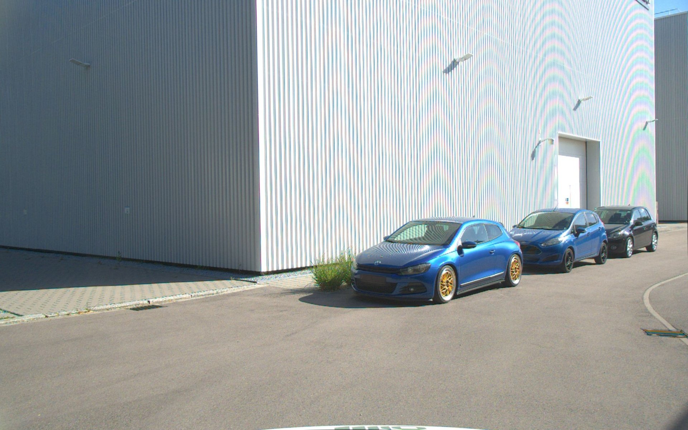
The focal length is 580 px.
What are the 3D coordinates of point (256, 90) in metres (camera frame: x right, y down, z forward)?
(-2.08, -2.58, 12.94)

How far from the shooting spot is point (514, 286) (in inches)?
460

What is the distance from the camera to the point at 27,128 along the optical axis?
22496 millimetres

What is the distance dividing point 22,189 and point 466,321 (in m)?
21.0

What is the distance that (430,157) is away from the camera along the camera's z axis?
17794 millimetres

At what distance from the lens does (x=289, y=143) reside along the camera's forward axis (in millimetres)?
13624

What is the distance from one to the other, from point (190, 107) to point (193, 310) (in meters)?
6.99

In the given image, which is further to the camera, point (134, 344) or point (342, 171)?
point (342, 171)

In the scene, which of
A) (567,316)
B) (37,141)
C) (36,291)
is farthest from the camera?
(37,141)

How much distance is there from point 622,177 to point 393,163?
775 inches

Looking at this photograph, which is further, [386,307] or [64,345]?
[386,307]

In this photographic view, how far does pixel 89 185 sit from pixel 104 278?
622 cm

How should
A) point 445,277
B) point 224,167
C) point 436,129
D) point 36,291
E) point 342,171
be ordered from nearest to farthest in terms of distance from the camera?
point 445,277, point 36,291, point 224,167, point 342,171, point 436,129

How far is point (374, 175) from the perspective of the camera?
51.9 ft

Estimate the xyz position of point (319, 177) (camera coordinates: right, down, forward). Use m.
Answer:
(-0.75, -0.80, 14.33)

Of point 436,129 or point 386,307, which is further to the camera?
point 436,129

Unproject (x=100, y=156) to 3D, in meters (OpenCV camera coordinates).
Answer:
(-7.86, -1.67, 18.28)

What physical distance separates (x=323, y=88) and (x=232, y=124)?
245cm

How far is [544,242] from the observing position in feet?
45.3

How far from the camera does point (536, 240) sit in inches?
546

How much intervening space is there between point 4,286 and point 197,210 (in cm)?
451

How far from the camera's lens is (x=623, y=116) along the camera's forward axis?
3112 cm

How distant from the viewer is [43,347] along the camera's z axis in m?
6.76
